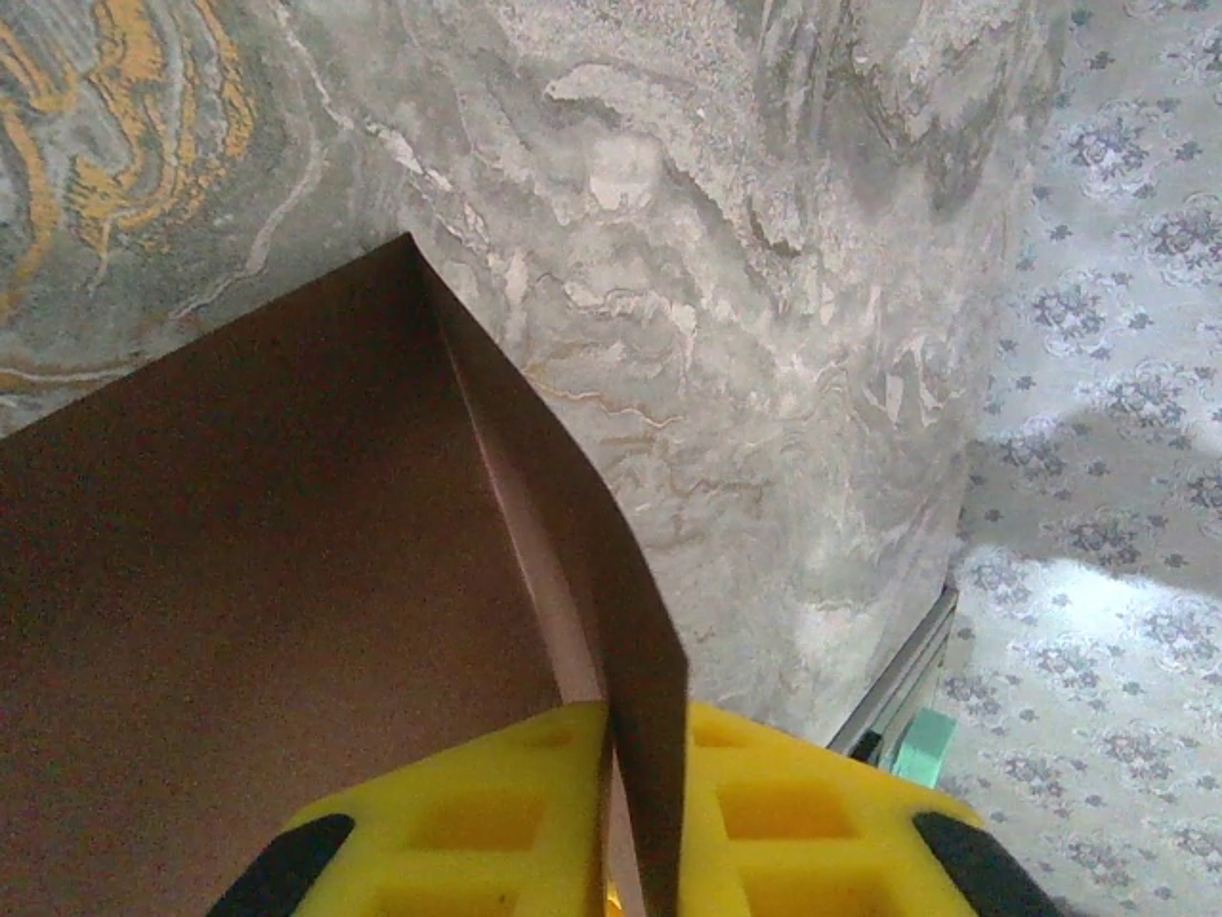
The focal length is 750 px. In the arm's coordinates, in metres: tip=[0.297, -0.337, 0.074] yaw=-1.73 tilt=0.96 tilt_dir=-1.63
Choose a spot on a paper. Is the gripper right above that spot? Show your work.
Paper: pixel (268, 574)
Going straight down, the gripper lands at: (365, 608)
Error right in the image ≈ -0.015 m
Error up in the image ≈ 0.013 m
Image right, in the arm's axes = (cos(yaw), sin(yaw)) = (cos(-1.73), sin(-1.73)) = (-0.159, -0.987)
Image up, in the arm's axes = (-sin(yaw), cos(yaw)) = (0.987, -0.159)
Move = error right × image right + error up × image up = -0.015 × (-0.159, -0.987) + 0.013 × (0.987, -0.159) = (0.015, 0.013) m
Target = tip + move = (0.297, -0.337) + (0.015, 0.013) = (0.312, -0.324) m
Length of the move = √(0.015² + 0.013²) = 0.01985 m
Lined up (within 0.02 m)? 0.01985 < 0.02, so yes
